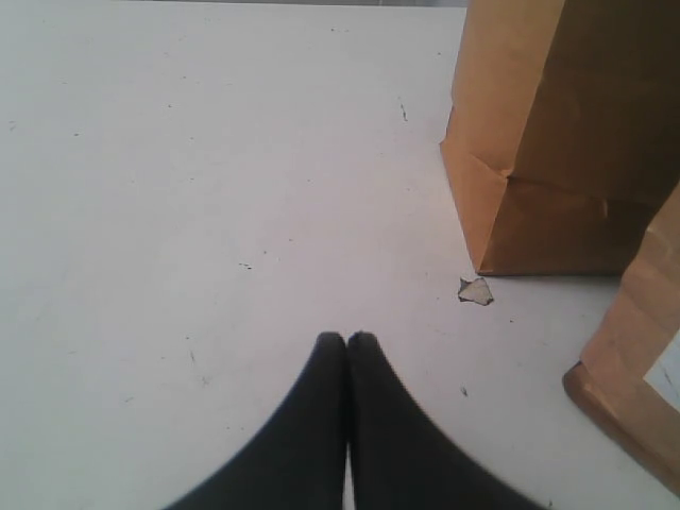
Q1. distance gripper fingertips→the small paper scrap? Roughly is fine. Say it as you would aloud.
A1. two hundred nine millimetres

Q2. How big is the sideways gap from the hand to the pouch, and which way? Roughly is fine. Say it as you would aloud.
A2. right by one hundred twenty-two millimetres

